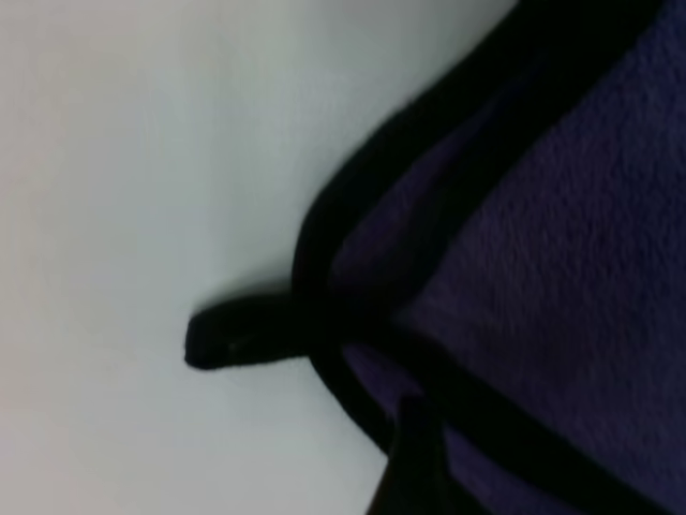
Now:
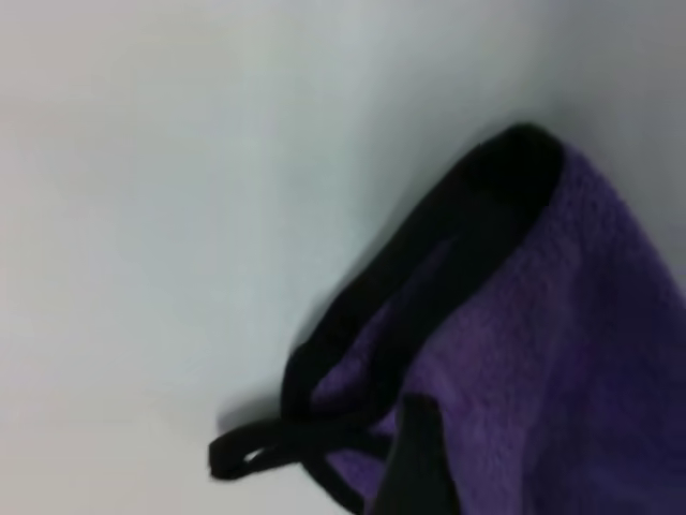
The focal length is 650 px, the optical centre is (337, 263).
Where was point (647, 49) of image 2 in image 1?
out of view
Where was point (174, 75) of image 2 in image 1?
out of view
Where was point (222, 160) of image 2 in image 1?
out of view
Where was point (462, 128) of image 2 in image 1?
out of view
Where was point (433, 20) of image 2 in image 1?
out of view
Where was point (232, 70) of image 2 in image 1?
out of view
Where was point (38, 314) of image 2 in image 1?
out of view
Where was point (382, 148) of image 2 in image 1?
out of view
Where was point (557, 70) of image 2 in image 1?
out of view
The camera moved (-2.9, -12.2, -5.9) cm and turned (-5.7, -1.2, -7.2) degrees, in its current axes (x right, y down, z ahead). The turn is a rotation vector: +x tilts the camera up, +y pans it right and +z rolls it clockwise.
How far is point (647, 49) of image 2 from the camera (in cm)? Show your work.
Same point in image 1: out of view, so can't triangulate
Depth by eye ≈ 13.4 cm
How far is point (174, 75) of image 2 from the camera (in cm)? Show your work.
Same point in image 1: out of view, so can't triangulate
Depth by eye ≈ 14.3 cm
